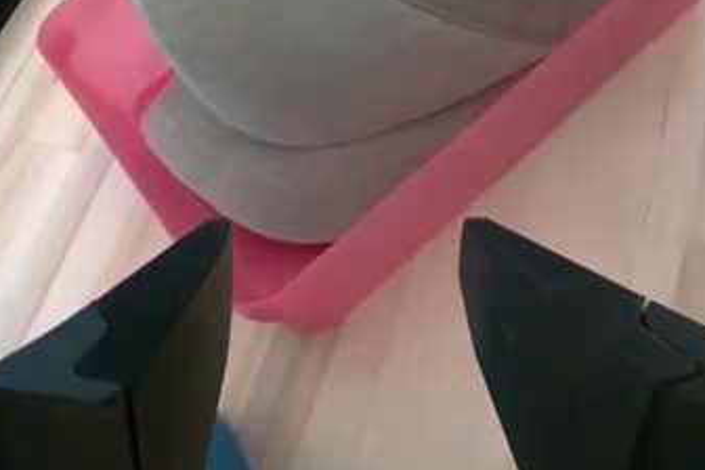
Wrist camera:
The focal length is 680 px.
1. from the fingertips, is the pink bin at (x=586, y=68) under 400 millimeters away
yep
